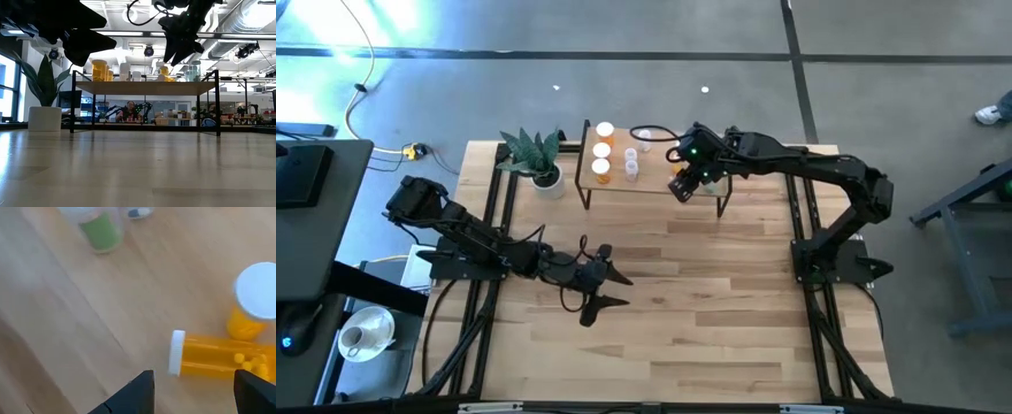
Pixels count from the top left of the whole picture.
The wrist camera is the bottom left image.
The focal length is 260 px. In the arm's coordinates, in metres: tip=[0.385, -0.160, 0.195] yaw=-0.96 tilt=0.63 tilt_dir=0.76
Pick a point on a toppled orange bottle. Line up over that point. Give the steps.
Toppled orange bottle: pixel (223, 359)
Going straight down, the gripper lands at: (199, 387)
Gap right in the picture ≈ 0.014 m
Gap up in the picture ≈ 0.015 m
Picture right, in the arm's axes = (cos(yaw), sin(yaw)) = (cos(-0.96), sin(-0.96)) = (0.574, -0.819)
Picture up, in the arm's axes = (-sin(yaw), cos(yaw)) = (0.819, 0.574)
Move = gap right · picture right + gap up · picture up = 0.014 · (0.574, -0.819) + 0.015 · (0.819, 0.574) = (0.020, -0.003) m
Target = tip + move = (0.385, -0.160) + (0.020, -0.003) = (0.405, -0.163) m
Length of the move = √(0.020² + (-0.003)²) = 0.02022 m
Lined up before moving (within 0.02 m)? 0.02022 ≥ 0.02, so no
